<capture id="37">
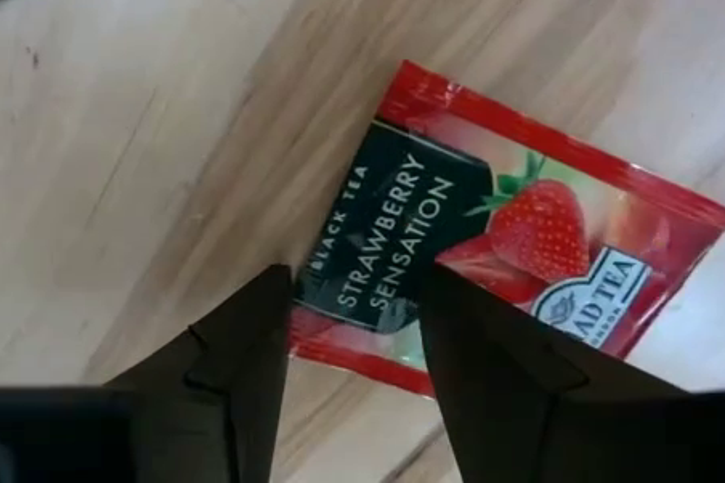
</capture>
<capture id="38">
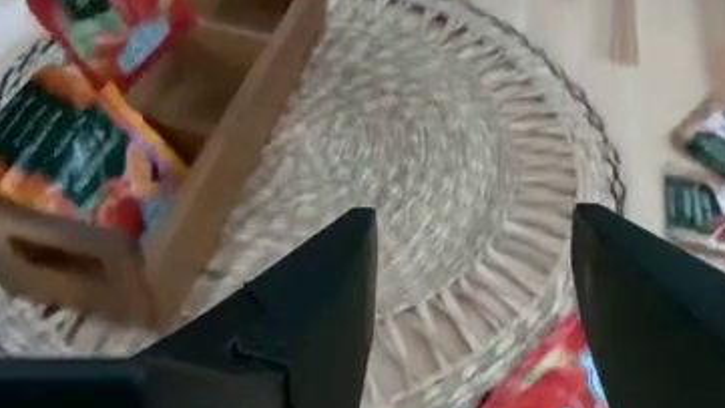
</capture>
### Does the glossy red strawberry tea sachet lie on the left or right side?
left

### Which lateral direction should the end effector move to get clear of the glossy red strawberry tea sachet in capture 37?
left

